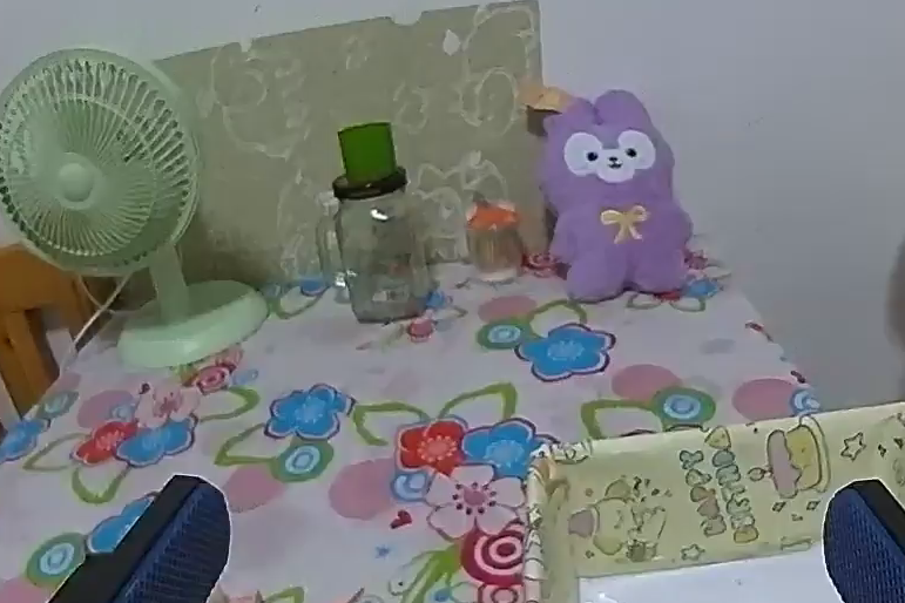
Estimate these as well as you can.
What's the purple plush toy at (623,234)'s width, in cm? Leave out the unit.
12.1
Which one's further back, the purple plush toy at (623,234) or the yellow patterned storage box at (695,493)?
purple plush toy
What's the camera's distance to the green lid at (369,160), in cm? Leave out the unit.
64.6
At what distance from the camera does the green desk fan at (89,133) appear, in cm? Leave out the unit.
51.6
